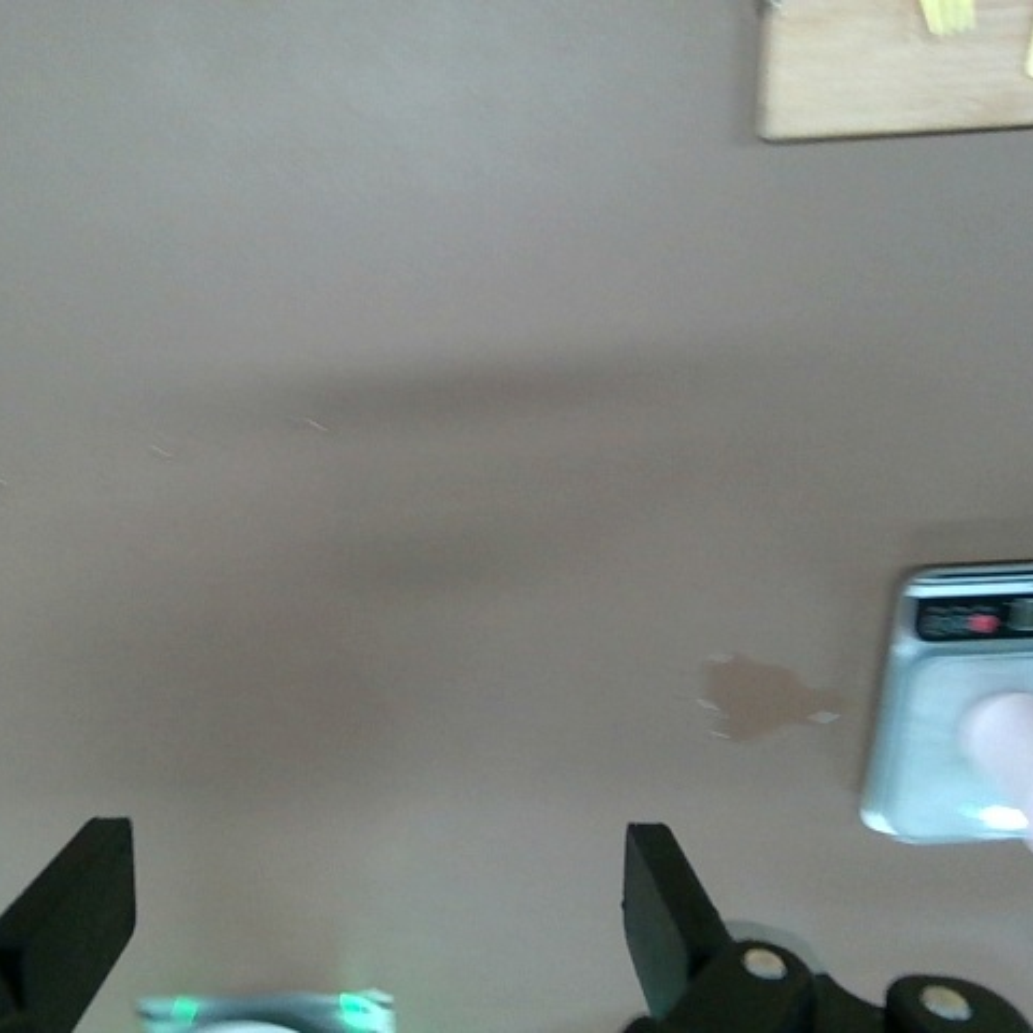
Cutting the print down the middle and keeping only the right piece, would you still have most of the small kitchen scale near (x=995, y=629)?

yes

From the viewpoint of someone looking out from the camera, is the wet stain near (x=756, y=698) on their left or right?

right

